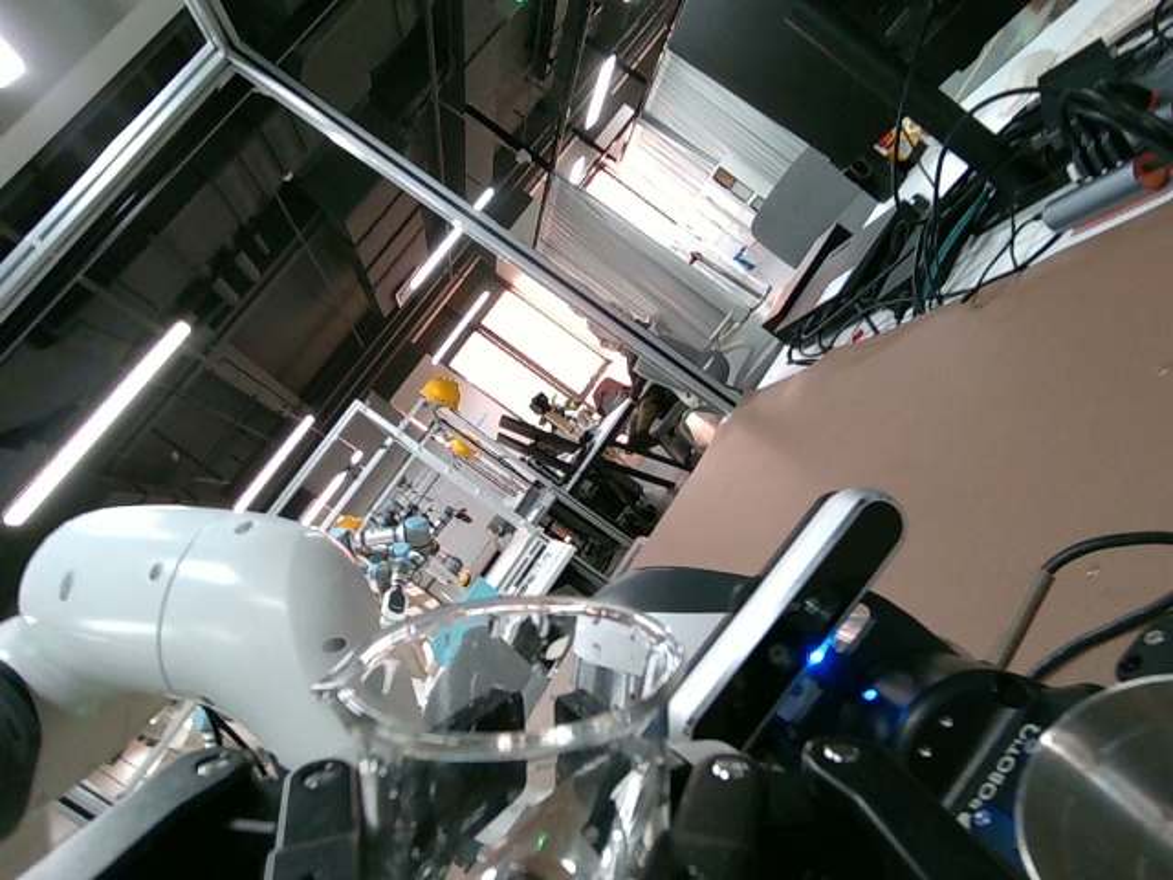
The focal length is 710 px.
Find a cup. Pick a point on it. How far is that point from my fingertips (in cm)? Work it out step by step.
Where the fingertips would meet: at (543, 701), depth ≈ 16.4 cm
Cup: at (539, 769), depth ≈ 9.5 cm
Forward = object depth - fingertip depth = 9.5 - 16.4 = -6.9 cm
Right of the fingertips ≈ 0.4 cm
Down from the fingertips ≈ -1.6 cm
Straight-line distance = sqrt(forward^2 + right^2 + down^2) = sqrt((-6.9)^2 + 0.4^2 + (-1.6)^2) = 7.1 cm
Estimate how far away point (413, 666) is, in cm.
12.2
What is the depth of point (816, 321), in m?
1.093
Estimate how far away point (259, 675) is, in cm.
38.9
